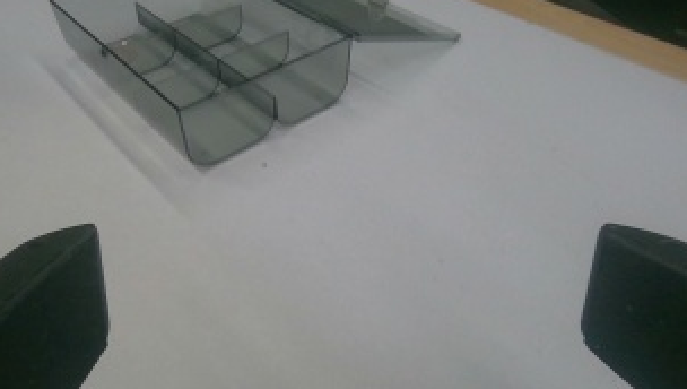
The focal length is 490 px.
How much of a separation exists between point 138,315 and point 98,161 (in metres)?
0.117

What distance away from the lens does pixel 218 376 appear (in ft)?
0.631

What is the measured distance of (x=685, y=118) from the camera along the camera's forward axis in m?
0.349

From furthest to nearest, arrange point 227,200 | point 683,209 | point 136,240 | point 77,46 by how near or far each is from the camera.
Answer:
point 77,46 > point 683,209 > point 227,200 > point 136,240

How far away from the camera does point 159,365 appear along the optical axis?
0.635 feet

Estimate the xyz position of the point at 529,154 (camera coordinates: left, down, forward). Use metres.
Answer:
(-0.111, -0.024, 0.311)

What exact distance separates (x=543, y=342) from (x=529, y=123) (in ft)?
0.539

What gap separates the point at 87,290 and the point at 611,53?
1.497ft

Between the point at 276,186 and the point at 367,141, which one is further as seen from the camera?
the point at 367,141

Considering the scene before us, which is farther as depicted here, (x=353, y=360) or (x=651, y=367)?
(x=353, y=360)

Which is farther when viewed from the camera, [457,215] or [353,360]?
[457,215]

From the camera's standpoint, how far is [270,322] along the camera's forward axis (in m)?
0.213

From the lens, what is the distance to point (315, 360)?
0.662 ft

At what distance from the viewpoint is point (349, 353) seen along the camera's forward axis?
0.672 feet

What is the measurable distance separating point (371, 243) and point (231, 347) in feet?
0.287

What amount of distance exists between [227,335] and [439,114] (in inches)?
8.13

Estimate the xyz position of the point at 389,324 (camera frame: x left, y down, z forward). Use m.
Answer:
(-0.020, 0.057, 0.217)

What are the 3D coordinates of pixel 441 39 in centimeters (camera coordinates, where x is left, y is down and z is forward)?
(-7.8, -12.5, 41.0)

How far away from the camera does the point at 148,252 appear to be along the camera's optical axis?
0.771 ft

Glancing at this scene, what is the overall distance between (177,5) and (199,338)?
308 millimetres

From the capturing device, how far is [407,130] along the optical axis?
12.66 inches

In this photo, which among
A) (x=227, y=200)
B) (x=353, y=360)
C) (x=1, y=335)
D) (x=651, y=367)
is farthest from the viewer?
(x=227, y=200)

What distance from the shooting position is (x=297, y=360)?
201 mm
